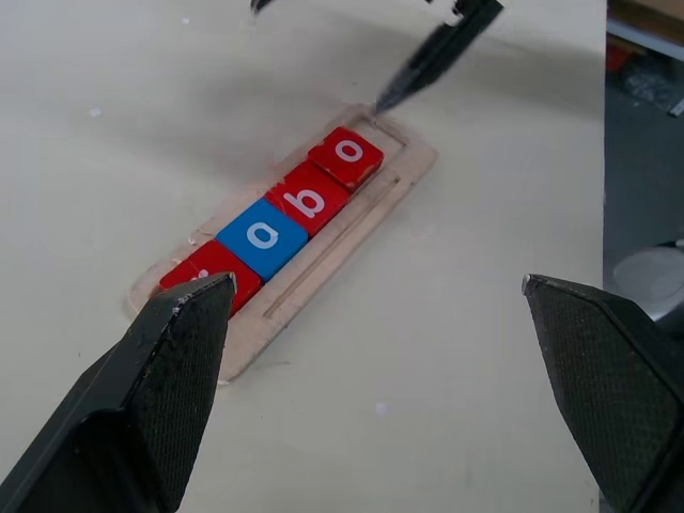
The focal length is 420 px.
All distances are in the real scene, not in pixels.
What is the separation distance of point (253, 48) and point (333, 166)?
105 millimetres

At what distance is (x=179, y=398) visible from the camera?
0.232 ft

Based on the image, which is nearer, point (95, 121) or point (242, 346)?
point (242, 346)

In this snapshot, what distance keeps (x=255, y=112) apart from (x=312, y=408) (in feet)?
0.52

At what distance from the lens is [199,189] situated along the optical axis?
0.667 ft

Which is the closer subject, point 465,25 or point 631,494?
point 631,494

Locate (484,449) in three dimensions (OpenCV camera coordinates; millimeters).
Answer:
(57, 77, 167)

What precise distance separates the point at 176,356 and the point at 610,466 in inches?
2.91

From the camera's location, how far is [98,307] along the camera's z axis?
16.7cm

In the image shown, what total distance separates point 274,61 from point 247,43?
21mm

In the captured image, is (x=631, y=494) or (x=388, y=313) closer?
(x=631, y=494)

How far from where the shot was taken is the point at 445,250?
21.2cm

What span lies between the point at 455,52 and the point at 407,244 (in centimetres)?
9.2

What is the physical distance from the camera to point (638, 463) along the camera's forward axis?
6.2cm

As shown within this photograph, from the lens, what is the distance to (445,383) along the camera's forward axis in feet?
0.59

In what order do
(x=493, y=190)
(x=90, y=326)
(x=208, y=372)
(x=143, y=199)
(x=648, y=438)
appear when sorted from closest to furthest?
(x=648, y=438) → (x=208, y=372) → (x=90, y=326) → (x=143, y=199) → (x=493, y=190)

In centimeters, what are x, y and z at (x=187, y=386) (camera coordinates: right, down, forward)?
(-2.7, 2.3, 7.4)

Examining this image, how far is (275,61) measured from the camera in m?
0.26

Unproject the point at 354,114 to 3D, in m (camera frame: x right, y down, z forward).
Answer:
(0.007, -0.083, 0.246)

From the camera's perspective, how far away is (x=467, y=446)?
16.7cm

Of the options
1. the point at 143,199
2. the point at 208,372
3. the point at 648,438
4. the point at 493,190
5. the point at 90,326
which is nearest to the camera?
the point at 648,438

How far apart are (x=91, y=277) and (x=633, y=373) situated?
0.602ft

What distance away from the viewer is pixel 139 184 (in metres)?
0.20
